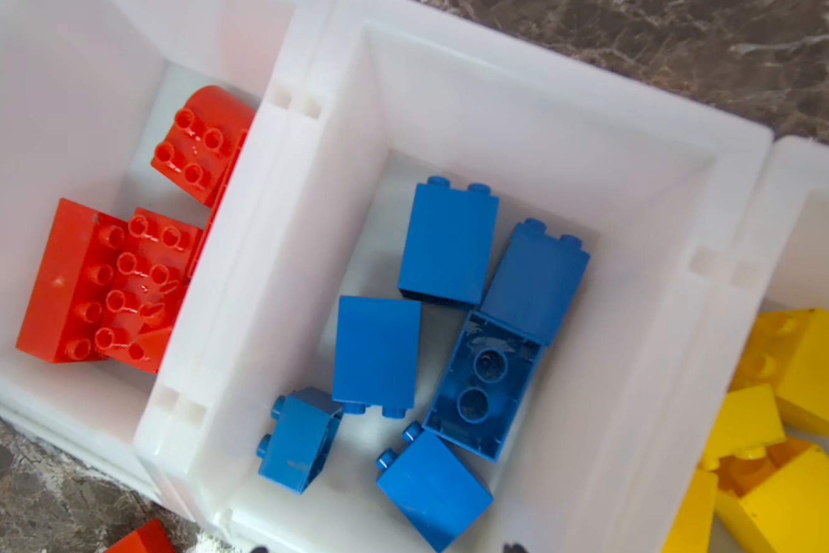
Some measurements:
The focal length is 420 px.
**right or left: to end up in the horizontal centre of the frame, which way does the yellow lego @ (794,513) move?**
Left

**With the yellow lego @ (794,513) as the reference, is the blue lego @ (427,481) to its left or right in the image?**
Left

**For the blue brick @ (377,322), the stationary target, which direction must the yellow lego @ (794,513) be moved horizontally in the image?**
Left

